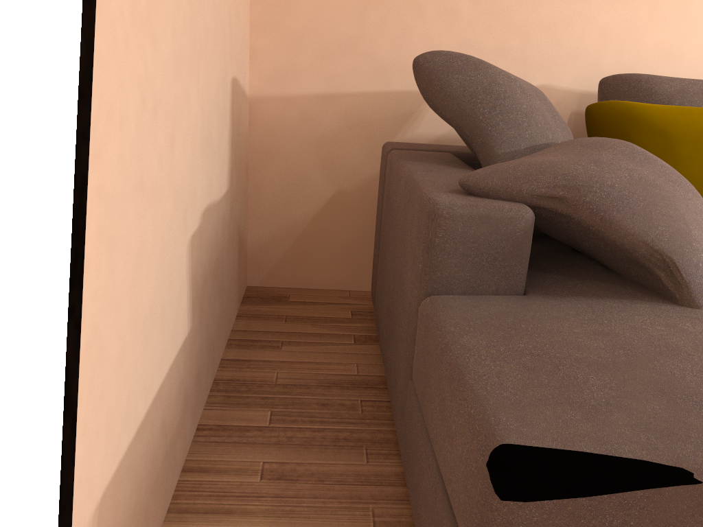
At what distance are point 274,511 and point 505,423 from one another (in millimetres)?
796

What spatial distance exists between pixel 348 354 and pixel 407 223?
2.63 ft

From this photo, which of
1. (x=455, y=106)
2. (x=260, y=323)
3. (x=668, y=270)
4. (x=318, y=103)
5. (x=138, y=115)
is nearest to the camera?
(x=138, y=115)

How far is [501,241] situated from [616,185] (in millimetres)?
303

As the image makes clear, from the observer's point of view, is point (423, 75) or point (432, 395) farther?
point (423, 75)

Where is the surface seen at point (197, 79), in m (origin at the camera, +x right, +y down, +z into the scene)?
(-0.40, -0.48, 1.58)

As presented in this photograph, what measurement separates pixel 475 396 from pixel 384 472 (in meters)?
0.75

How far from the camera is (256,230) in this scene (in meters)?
2.88

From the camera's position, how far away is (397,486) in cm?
160

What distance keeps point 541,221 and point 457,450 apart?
0.75m

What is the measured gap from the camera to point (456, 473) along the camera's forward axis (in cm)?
101

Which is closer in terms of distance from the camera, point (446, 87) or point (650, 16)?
point (446, 87)

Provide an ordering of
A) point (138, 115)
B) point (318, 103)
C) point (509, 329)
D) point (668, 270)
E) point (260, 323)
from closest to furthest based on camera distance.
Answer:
point (138, 115) < point (509, 329) < point (668, 270) < point (260, 323) < point (318, 103)

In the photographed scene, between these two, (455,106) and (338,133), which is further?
(338,133)

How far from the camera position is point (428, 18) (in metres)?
2.62

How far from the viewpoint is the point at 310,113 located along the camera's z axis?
8.94ft

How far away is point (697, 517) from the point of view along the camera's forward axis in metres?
0.88

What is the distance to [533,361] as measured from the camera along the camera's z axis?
109cm

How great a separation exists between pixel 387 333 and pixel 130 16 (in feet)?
4.23

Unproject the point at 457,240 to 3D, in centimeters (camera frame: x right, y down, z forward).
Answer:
(25, -5, 142)

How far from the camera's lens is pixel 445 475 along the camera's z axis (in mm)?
1100

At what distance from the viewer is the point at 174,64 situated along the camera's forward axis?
4.38ft

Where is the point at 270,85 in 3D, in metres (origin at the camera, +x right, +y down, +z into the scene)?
(-0.36, -0.78, 2.68)
